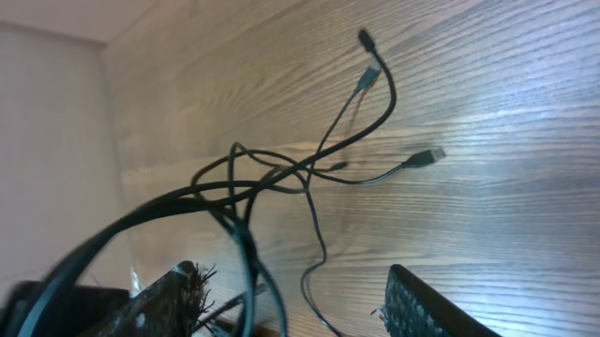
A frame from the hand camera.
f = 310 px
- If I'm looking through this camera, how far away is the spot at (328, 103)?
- About 445 millimeters from the camera.
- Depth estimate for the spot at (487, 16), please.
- Approximately 313 millimeters.
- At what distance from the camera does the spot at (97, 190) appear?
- 903 millimeters from the camera.
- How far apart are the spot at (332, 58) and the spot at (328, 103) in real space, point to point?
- Roughly 63 millimeters in a straight line.
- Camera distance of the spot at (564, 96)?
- About 284 millimeters from the camera.
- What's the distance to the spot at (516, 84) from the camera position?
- 305 millimeters, roughly.
